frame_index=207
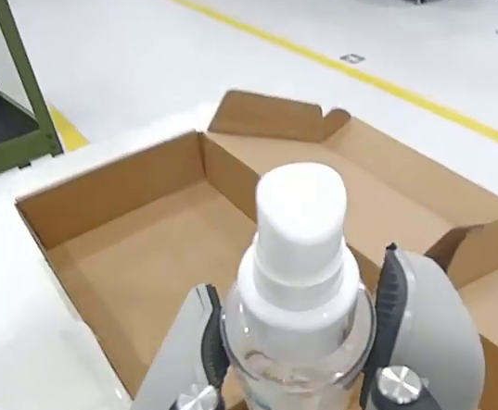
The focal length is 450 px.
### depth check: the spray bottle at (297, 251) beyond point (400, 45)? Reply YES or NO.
NO.

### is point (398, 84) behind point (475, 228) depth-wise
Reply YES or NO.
YES.

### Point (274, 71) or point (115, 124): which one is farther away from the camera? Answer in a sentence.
Point (274, 71) is deeper.

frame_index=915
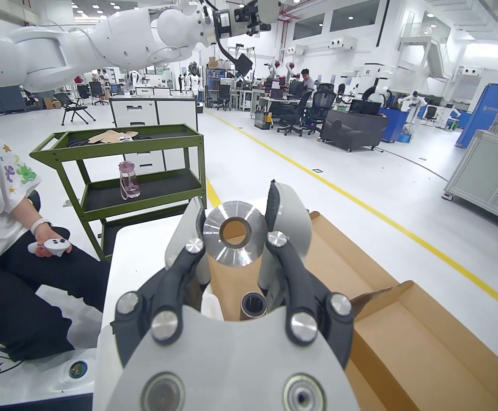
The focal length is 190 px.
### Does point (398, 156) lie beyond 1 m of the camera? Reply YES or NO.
YES.

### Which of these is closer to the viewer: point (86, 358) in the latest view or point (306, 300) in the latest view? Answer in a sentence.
The nearer one is point (306, 300) in the latest view.

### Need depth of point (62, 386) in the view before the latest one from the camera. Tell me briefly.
Around 0.38 m.

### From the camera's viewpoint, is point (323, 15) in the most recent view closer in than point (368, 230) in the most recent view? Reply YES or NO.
NO.

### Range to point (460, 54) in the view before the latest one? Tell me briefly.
Estimated at 2.49 m.

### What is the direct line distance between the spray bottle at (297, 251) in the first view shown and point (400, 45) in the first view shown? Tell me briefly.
Straight line: 2.87 m.

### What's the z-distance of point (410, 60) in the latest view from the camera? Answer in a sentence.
Its depth is about 3.92 m.

